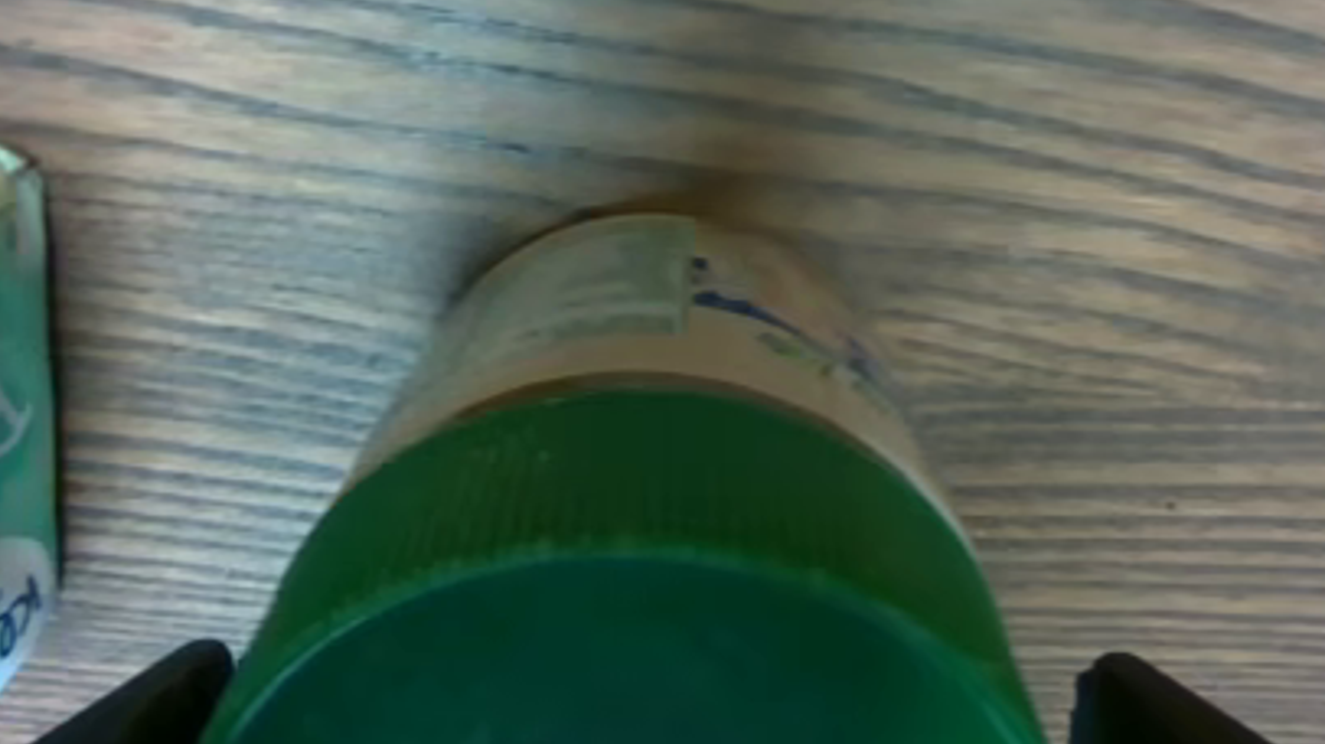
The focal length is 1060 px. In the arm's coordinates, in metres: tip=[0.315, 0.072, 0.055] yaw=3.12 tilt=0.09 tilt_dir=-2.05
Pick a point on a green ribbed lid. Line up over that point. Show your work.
Green ribbed lid: at (624, 683)
Where the gripper would land: (683, 703)
Error right in the image ≈ -0.004 m
Error up in the image ≈ 0.017 m
Image right, in the arm's axes = (cos(yaw), sin(yaw)) = (cos(3.12), sin(3.12)) = (-1.000, 0.022)
Image up, in the arm's axes = (-sin(yaw), cos(yaw)) = (-0.022, -1.000)
Move = error right × image right + error up × image up = -0.004 × (-1.000, 0.022) + 0.017 × (-0.022, -1.000) = (0.004, -0.017) m
New position = tip + move = (0.315, 0.072) + (0.004, -0.017) = (0.319, 0.055) m
Length of the move = √(0.004² + (-0.017)²) = 0.017 m
Lined up already (within 0.02 m)? 0.017 < 0.02, so yes
